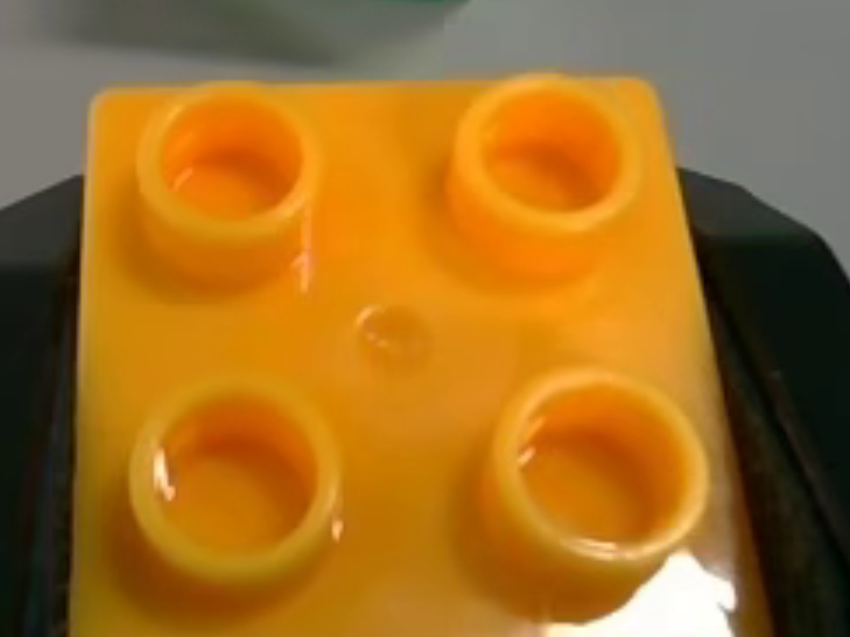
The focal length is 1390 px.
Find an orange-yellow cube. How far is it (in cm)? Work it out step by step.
Position in the image: (411, 530)
Opposite edges: (77, 440), (727, 425)
Span in the image = √((727 − 77)² + (440 − 425)²) = 650 px
Physical span ≈ 3.4 cm
Depth = focal length × physical span ÷ span in the image = 1390 × 3.4 ÷ 650 = 7.3 cm
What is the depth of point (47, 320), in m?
0.076
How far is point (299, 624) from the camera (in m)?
0.067
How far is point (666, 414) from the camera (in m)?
0.068
